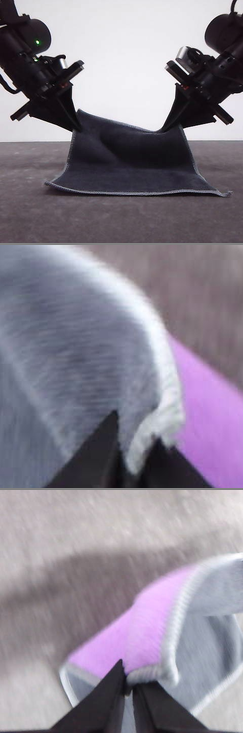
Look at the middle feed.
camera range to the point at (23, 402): 246 millimetres
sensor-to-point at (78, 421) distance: 163 millimetres
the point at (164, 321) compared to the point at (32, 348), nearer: the point at (32, 348)
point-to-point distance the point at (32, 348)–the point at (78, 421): 34 millimetres
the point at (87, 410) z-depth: 158 millimetres
